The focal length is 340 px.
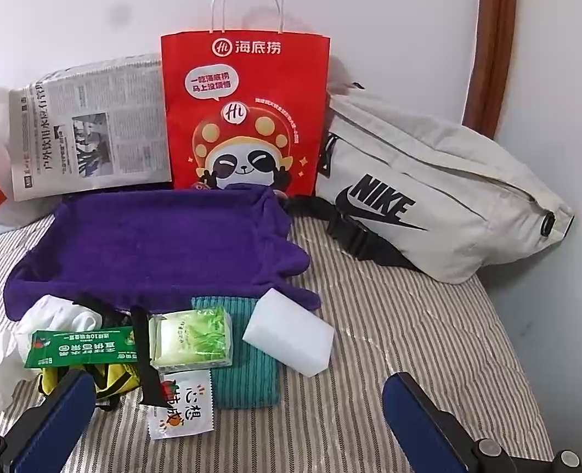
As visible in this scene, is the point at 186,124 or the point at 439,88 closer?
the point at 186,124

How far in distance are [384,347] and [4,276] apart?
53.7 centimetres

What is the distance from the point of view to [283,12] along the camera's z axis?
456 millimetres

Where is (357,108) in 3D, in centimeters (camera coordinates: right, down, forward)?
(9.9, -18.2, 45.2)

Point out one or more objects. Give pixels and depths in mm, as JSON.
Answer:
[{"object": "overlapping black strap", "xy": [142, 342], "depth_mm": 302}, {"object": "purple towel", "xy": [156, 243], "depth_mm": 447}]

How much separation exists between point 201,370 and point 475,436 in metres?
0.291

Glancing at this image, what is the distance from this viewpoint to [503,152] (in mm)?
379

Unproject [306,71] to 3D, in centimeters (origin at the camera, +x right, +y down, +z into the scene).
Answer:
(2.8, -22.9, 43.0)

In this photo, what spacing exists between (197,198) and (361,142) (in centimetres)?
25.9

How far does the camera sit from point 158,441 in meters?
0.239

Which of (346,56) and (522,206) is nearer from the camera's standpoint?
(522,206)

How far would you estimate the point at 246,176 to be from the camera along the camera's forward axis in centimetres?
51.3

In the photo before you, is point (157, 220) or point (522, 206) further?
point (157, 220)

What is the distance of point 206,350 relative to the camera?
0.888ft

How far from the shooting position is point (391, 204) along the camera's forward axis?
0.443 meters

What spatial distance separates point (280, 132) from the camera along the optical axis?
18.78 inches

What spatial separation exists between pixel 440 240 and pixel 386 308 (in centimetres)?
11.5

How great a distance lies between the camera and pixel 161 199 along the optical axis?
49.6cm
